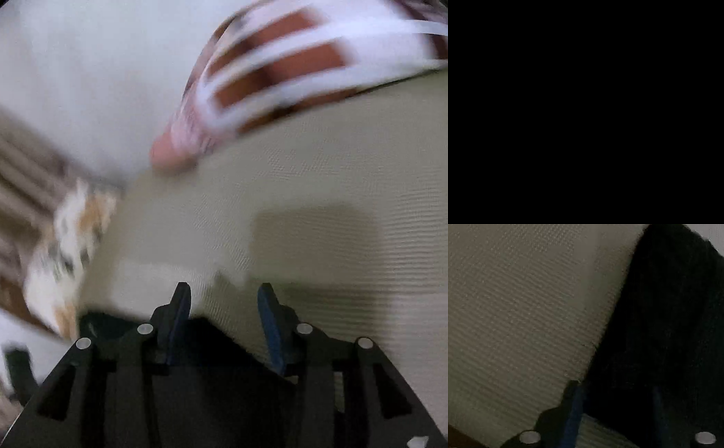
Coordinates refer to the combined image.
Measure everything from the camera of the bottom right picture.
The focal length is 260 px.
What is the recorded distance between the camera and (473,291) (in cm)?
13.4

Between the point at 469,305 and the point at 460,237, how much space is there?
1.95 inches

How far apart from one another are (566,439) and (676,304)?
94 mm

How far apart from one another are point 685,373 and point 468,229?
160 mm

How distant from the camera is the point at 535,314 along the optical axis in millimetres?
142

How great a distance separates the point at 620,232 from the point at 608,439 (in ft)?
0.484

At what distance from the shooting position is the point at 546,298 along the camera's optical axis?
0.482 feet

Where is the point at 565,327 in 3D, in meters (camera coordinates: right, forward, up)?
(-0.012, 0.145, 0.005)

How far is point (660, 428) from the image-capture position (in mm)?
86

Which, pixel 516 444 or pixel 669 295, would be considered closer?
pixel 516 444

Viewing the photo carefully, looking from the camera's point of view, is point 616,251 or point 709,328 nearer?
point 709,328

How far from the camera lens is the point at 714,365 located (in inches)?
5.43

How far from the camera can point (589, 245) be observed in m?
0.171

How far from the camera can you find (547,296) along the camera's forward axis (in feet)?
0.484

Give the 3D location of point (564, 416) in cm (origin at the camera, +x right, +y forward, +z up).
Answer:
(-0.8, 9.2, -3.0)

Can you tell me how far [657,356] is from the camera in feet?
0.413

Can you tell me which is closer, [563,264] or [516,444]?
[516,444]

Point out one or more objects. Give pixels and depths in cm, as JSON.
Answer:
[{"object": "beige mattress", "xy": [467, 256], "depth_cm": 13.9}]
